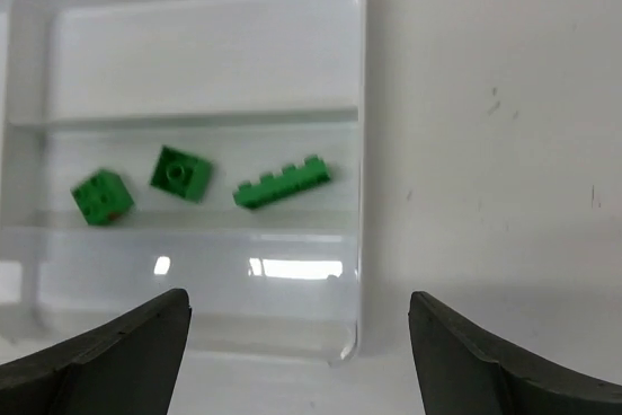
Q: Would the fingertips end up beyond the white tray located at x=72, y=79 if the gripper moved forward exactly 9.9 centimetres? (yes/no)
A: No.
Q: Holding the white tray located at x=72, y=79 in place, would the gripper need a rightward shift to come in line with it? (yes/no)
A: No.
